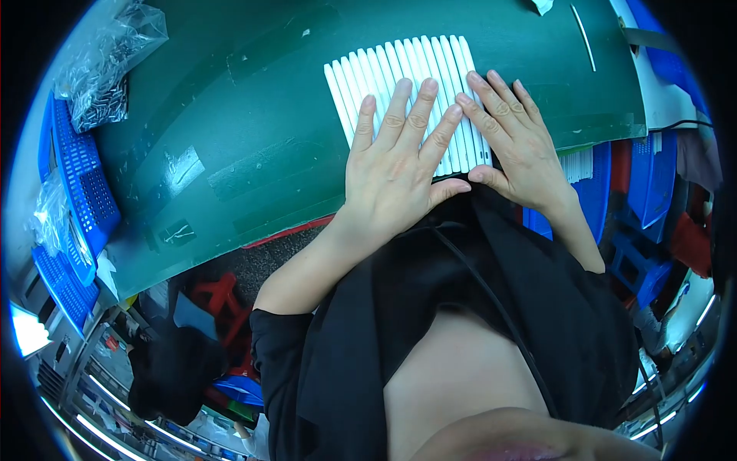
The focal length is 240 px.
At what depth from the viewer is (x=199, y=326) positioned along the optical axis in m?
1.026

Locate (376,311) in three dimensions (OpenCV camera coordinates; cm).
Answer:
(0.6, 6.1, 20.2)

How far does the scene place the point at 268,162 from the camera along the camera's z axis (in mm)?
249

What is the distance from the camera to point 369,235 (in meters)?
0.237

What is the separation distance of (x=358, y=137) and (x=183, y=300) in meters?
1.483

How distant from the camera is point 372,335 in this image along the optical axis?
0.183 meters

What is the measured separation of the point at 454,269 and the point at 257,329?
25.9 centimetres

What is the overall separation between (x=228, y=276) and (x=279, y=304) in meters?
1.513

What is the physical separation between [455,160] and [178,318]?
1.647 meters

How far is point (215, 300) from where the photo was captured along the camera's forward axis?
129.1cm

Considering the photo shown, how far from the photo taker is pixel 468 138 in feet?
0.733

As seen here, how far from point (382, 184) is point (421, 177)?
0.039 metres

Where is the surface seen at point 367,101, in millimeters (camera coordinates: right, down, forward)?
(-2, -134, 199)

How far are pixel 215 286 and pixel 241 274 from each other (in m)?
0.267

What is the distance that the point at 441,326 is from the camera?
0.162 meters

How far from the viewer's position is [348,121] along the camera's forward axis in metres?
0.220

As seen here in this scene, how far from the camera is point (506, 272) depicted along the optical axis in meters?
0.190

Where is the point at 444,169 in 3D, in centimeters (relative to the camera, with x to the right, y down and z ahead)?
(8.3, -7.9, 24.3)
